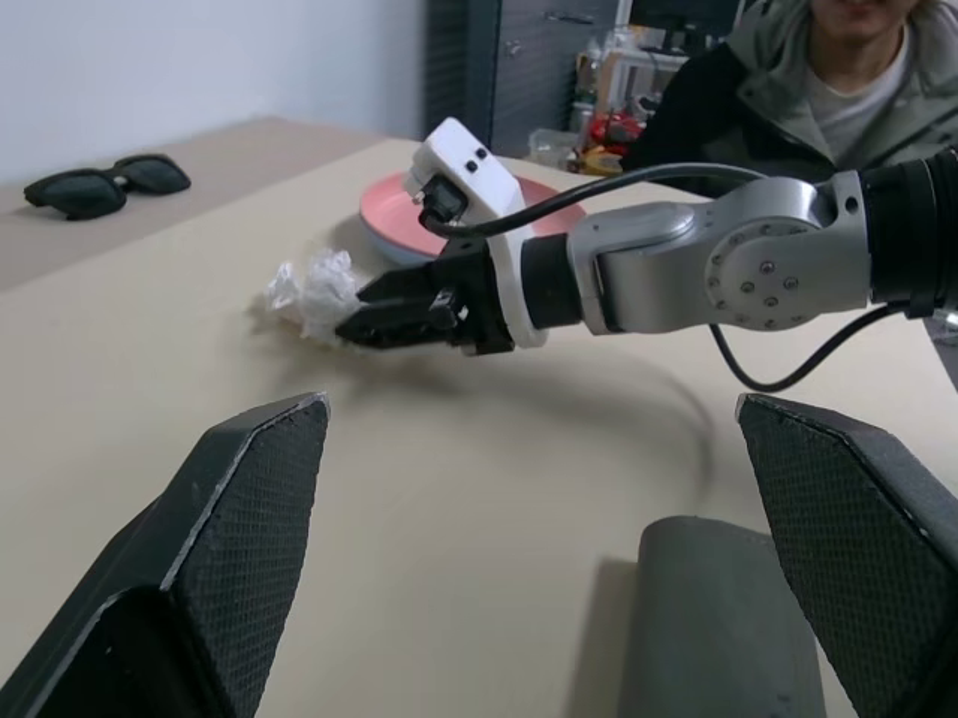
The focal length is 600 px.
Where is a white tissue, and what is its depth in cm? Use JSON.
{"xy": [315, 299], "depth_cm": 36.0}
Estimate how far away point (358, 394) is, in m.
0.327
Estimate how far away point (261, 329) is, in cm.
37.1
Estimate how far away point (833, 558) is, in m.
0.075
